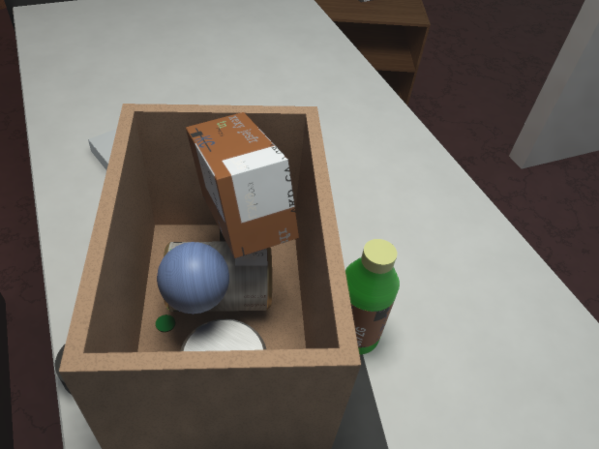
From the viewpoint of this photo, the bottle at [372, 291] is 48.1 centimetres away.
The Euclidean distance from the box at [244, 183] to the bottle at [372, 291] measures 15.3 centimetres.
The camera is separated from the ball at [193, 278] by 45.6 centimetres.
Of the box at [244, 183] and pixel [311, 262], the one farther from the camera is pixel [311, 262].
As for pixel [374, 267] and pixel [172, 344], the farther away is pixel [172, 344].
